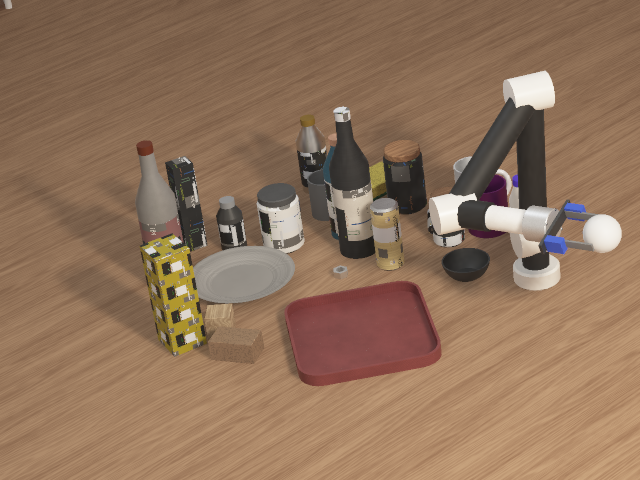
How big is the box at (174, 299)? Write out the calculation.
Physical size ≈ 21.4 cm
Edges: (162, 237), (185, 351)
Size in the image = √((185 - 162)² + (351 - 237)²) = 116 px
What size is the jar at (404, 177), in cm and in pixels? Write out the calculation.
Physical size ≈ 14.8 cm
Edges: (400, 140), (408, 213)
Size in the image = √((408 - 400)² + (213 - 140)²) = 73 px
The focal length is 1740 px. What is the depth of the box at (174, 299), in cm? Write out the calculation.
Depth = focal length × physical size / size in the image = 1740 × 21.4 / 116 = 321.0 cm
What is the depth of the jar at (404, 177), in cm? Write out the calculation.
Depth = focal length × physical size / size in the image = 1740 × 14.8 / 73 = 352.8 cm
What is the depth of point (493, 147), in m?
2.965
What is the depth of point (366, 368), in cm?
300.5
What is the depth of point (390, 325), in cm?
314.4
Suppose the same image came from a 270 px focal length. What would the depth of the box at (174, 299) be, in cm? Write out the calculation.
Depth = focal length × physical size / size in the image = 270 × 21.4 / 116 = 49.8 cm
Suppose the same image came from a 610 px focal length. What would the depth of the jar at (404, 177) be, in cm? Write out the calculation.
Depth = focal length × physical size / size in the image = 610 × 14.8 / 73 = 123.7 cm
